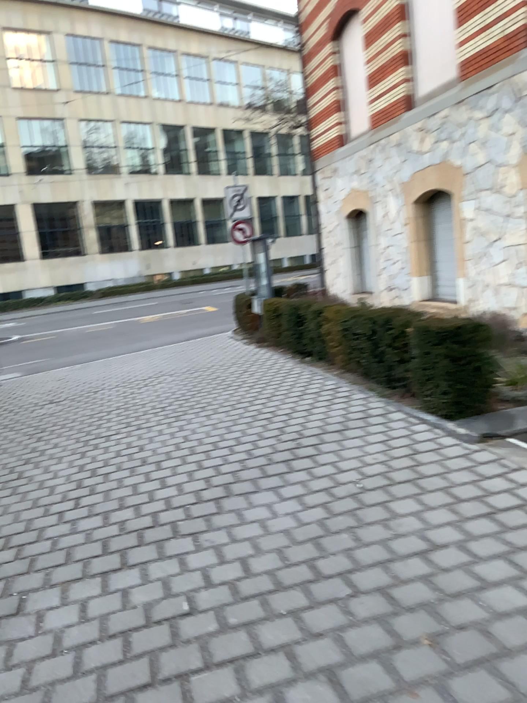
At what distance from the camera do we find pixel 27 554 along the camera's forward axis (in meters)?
3.32

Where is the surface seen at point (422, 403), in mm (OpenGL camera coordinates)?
(1339, -500, -4875)

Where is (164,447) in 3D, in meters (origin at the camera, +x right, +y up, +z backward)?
(-0.82, -0.87, -4.89)

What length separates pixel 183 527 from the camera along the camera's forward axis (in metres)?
3.40

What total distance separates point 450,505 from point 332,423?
1.83m

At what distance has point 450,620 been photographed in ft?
7.34

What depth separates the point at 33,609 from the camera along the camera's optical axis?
9.04 feet

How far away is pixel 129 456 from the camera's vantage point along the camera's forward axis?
4.80m

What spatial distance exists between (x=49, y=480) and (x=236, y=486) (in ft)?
5.07

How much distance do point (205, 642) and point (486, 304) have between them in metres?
3.68

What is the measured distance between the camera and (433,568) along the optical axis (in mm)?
2617

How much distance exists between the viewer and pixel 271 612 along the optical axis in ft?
8.05

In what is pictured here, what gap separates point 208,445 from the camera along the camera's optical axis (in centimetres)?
482

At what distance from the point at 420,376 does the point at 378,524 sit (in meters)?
1.88

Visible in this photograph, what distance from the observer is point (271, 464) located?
13.9 feet

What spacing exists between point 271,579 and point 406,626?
2.30ft

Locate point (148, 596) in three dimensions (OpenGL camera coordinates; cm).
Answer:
(-53, -118, -273)

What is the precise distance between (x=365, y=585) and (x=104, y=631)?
114 centimetres
